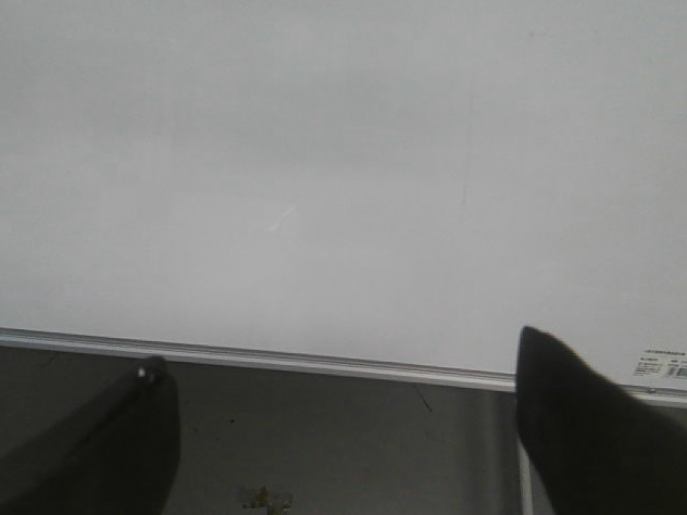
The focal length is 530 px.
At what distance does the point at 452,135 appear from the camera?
0.31 metres

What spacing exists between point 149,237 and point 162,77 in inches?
4.35

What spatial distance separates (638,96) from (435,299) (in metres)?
0.18

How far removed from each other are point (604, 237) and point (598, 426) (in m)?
0.30

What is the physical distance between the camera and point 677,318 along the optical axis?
0.39m

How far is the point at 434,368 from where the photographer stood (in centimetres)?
41.9

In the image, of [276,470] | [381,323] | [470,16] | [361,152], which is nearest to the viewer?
[470,16]

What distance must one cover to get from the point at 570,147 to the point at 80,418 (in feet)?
1.00

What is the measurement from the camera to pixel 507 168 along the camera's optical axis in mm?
326

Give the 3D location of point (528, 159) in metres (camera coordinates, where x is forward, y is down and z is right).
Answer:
(0.322, -0.059, 0.111)

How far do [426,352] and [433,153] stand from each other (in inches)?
6.39

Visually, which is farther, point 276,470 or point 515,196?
point 276,470

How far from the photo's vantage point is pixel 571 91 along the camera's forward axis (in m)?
0.30

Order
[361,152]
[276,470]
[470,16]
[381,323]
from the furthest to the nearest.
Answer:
[276,470], [381,323], [361,152], [470,16]

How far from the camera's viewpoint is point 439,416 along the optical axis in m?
1.07

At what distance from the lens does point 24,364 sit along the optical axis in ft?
3.54

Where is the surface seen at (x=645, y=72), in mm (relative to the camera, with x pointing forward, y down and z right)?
(292, -101, 164)

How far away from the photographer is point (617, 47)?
284 millimetres

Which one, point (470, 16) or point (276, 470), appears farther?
point (276, 470)

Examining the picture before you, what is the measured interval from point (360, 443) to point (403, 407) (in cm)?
11.2

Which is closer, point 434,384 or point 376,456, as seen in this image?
point 434,384

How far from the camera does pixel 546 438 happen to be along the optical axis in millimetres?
102

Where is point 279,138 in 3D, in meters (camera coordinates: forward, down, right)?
(0.317, -0.071, -0.038)
